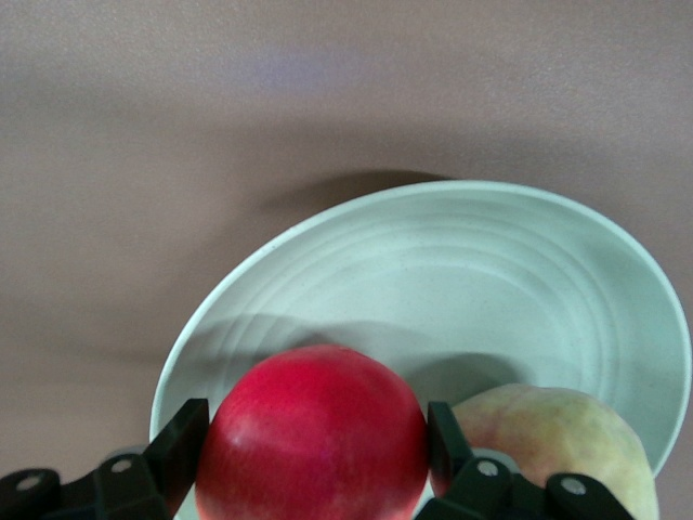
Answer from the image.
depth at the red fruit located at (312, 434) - 12.5 centimeters
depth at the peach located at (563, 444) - 14.3 centimeters
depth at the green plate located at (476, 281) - 17.5 centimeters
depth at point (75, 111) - 14.2 centimeters
